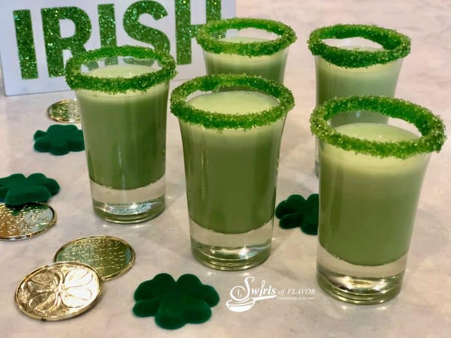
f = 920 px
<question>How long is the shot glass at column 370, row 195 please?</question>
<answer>Physically, the shot glass at column 370, row 195 is about 7.6 cm in length.</answer>
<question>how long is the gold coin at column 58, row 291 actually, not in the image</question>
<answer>The true length of the gold coin at column 58, row 291, not its pixel size, is 3.4 cm.</answer>
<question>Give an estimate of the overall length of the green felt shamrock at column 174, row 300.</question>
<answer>Physically, the green felt shamrock at column 174, row 300 is about 3.2 cm in length.</answer>
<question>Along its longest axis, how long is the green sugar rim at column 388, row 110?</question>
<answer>In real life, the green sugar rim at column 388, row 110 is about 4.9 cm long.</answer>
